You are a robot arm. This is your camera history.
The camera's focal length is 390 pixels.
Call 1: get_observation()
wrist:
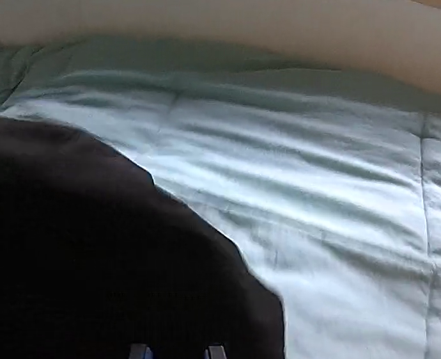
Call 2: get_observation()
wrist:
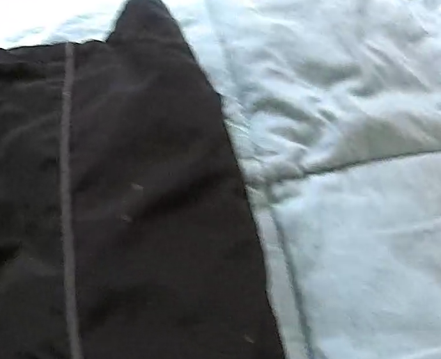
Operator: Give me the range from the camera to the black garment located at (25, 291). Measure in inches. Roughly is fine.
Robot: 7
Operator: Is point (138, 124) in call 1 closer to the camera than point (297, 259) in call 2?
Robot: No.
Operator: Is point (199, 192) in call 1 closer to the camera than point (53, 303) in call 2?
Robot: No.
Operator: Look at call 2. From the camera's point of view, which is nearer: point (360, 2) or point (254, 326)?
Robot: point (254, 326)
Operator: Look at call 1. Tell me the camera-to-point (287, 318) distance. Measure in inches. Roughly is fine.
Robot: 13
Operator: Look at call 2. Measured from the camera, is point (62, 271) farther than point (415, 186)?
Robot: No.
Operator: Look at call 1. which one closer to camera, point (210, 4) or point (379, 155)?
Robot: point (379, 155)
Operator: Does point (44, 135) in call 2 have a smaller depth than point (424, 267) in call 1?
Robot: Yes.
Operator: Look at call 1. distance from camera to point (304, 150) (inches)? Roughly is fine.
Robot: 20
